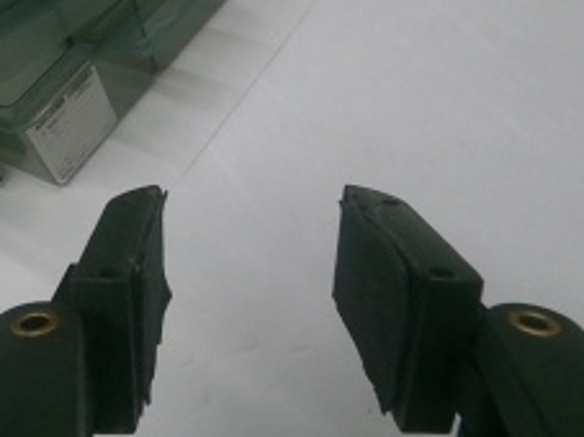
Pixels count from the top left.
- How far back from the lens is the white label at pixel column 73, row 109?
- 0.182 m
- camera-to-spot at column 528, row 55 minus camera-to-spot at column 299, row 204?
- 0.032 m
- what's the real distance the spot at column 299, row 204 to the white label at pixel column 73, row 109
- 0.083 m
